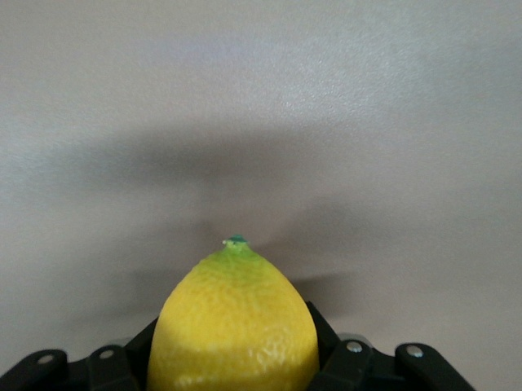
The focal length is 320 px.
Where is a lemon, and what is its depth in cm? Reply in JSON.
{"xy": [234, 330], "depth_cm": 10.9}
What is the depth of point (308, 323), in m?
0.123
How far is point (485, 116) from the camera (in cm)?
15.9
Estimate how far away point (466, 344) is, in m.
0.190
